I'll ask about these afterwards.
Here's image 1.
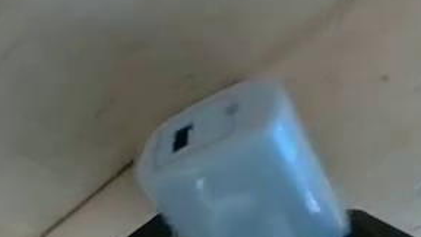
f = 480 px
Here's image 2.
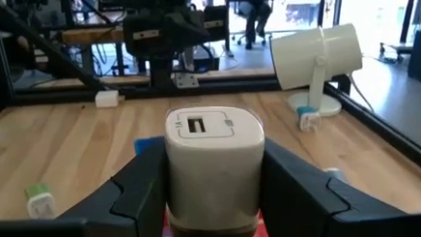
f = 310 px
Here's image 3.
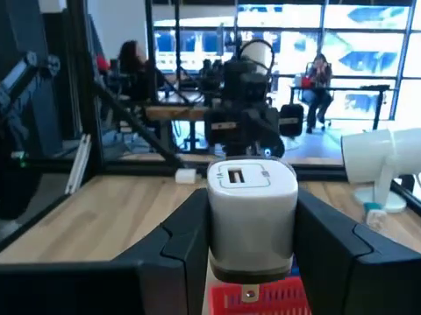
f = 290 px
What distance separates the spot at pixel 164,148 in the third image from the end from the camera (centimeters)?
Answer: about 9.4 cm
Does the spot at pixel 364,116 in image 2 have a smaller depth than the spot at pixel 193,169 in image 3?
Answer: yes
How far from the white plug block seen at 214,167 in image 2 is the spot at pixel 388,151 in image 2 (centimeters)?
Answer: about 49.9 cm
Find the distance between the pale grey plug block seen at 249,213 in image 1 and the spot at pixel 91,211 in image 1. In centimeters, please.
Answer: about 4.7 cm
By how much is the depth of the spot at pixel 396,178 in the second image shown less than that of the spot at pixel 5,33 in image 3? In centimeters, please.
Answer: 238.0 cm
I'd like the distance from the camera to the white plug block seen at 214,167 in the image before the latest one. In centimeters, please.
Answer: about 9.1 cm
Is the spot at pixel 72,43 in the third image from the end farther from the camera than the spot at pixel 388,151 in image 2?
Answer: no
